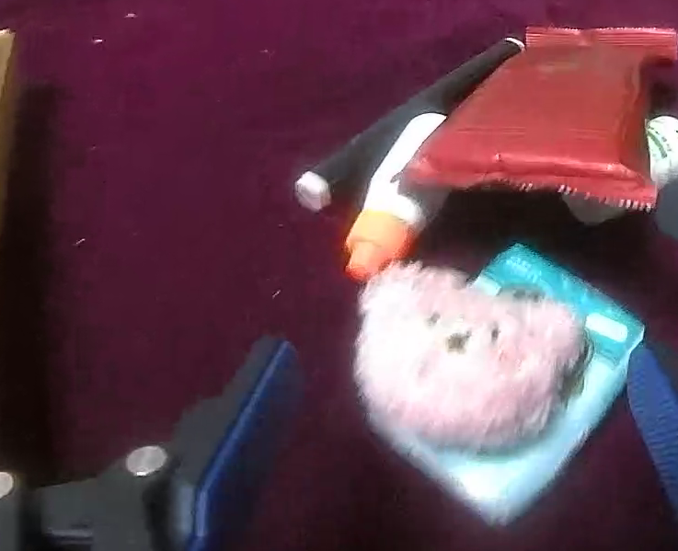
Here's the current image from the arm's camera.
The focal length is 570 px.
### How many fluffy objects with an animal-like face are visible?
One.

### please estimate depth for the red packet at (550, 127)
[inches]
Depth: 6.7 inches.

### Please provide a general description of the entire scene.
Several small items are gathered on a dark surface, including a fluffy pink animal face lying on a teal and white flat item. Beyond it are a shiny red packet, a white tube with an orange cap, and a long black cylindrical object with a pale end. The dark jaws of a gripper, with blue inner surfaces, extend into the view from the lower left and the right.

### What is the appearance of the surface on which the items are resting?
A dark purple or maroon surface.

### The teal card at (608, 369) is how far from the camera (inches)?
About 6.0 inches.

